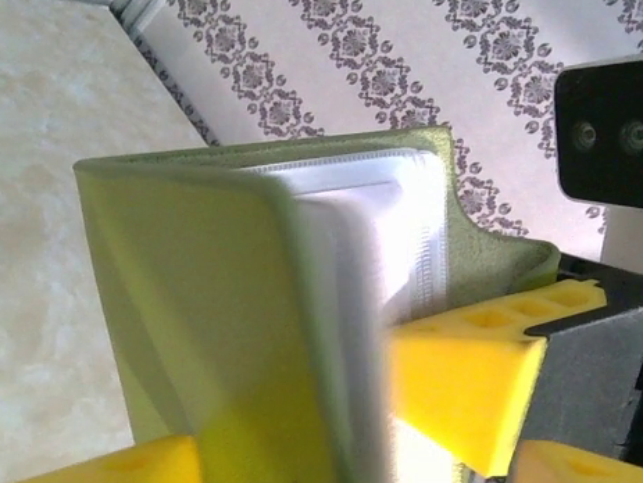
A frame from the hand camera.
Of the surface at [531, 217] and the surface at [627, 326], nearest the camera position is the surface at [627, 326].
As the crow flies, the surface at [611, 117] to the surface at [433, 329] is 0.084 m.
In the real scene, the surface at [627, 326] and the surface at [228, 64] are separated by 0.695 m, point to point.
